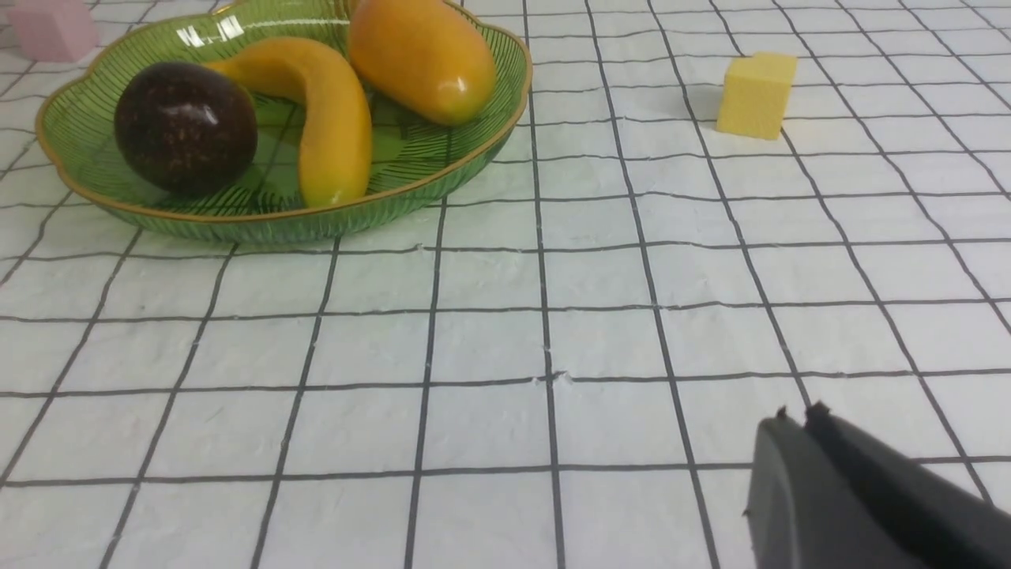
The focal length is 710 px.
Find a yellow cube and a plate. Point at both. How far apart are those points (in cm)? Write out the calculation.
Yellow cube: at (757, 93), depth ~ 39.0 cm
Plate: at (95, 126), depth ~ 38.4 cm
Gap across the image ~ 35.5 cm
Depth gap = 39.0 - 38.4 = 0.6 cm
Total distance = sqrt(gap across the image**2 + depth gap**2) = sqrt(35.5**2 + 0.6**2) = 35.5 cm
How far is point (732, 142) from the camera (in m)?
0.404
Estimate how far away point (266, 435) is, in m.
0.263
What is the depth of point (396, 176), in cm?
38.2
